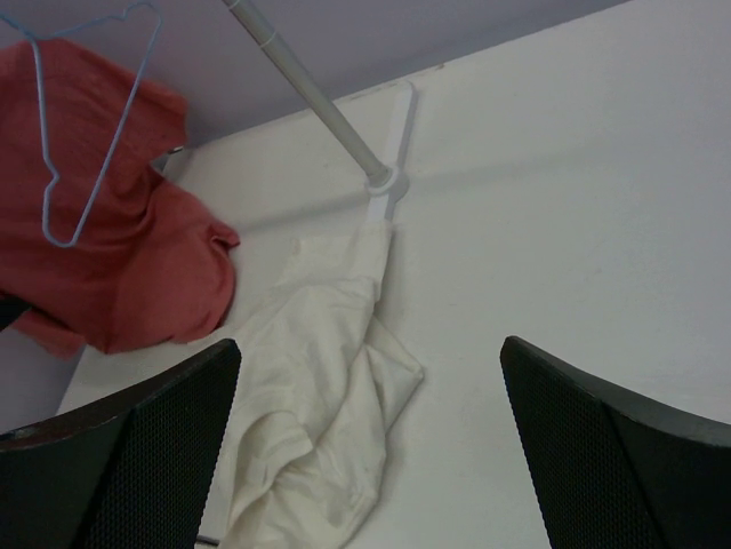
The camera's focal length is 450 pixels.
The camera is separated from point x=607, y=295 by 43 centimeters.
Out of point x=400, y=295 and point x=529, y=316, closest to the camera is point x=529, y=316.
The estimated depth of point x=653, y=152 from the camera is 48 centimeters.
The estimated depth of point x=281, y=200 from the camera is 74 centimeters.
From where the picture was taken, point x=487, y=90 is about 64 centimeters away.
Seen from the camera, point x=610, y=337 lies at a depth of 41 centimeters.
